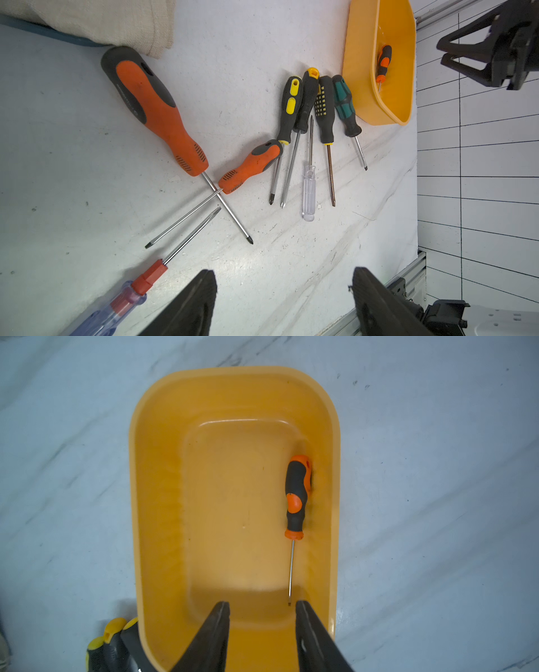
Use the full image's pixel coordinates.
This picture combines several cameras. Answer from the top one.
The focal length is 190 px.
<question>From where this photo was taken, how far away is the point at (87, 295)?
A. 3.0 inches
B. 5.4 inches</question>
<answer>B.</answer>
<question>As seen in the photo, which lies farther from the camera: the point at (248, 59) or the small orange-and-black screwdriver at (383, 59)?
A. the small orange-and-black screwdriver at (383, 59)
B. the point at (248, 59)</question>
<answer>A.</answer>
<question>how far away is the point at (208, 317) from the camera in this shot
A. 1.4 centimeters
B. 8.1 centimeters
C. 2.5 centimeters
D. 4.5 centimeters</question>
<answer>B.</answer>
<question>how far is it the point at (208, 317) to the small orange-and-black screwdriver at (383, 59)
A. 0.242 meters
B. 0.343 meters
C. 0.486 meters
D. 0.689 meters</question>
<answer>C.</answer>
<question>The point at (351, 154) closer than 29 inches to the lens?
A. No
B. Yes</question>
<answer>B.</answer>
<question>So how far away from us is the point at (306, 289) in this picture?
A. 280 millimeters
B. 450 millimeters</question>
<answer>A.</answer>
